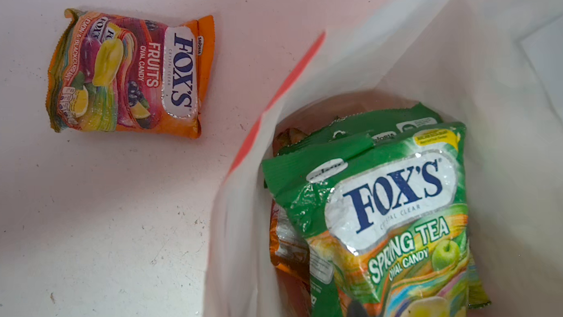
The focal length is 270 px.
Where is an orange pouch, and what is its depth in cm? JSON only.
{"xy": [129, 68], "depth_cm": 27.6}
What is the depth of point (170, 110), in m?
0.284
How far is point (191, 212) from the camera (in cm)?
30.0
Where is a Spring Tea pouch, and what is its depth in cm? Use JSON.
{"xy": [371, 198], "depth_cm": 14.3}
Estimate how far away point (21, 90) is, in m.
0.289
